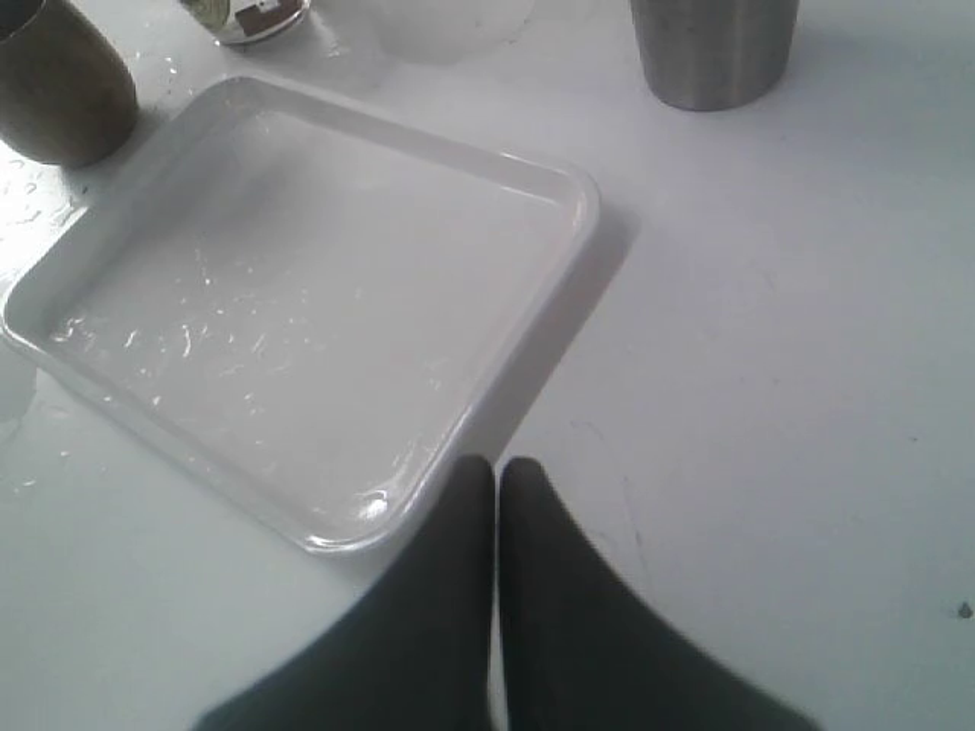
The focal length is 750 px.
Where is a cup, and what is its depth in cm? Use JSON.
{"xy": [716, 54], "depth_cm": 29.7}
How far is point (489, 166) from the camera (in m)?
0.332
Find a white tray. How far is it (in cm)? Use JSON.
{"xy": [302, 296], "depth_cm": 32.5}
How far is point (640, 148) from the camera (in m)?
0.323
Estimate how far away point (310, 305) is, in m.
0.321
